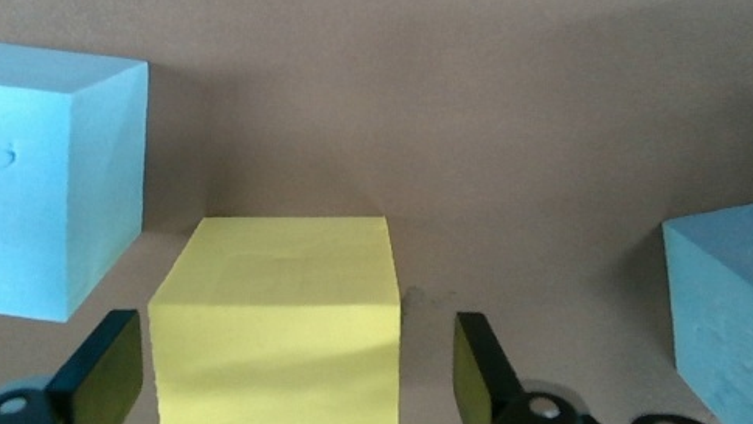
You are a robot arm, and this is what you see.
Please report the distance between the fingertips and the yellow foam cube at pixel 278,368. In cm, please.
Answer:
Around 1.5cm
